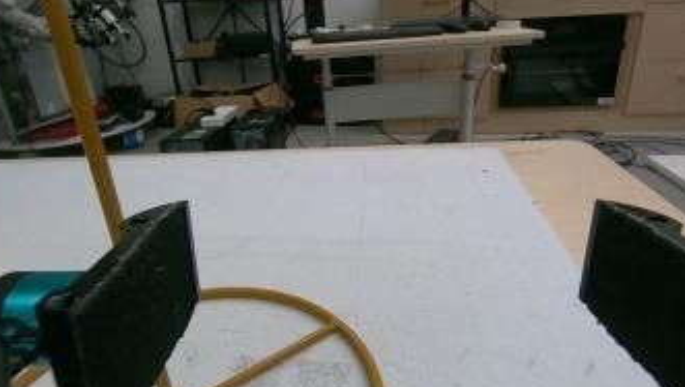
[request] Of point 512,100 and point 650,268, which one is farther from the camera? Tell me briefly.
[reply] Given point 650,268 and point 512,100, the farther one from the lens is point 512,100.
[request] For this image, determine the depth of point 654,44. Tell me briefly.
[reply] In this image, the depth of point 654,44 is roughly 232.8 centimetres.
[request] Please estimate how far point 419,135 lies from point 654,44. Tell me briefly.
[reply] Taking depth into account, point 419,135 and point 654,44 are 129.3 centimetres apart.
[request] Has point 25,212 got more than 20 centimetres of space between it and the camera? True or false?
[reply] true
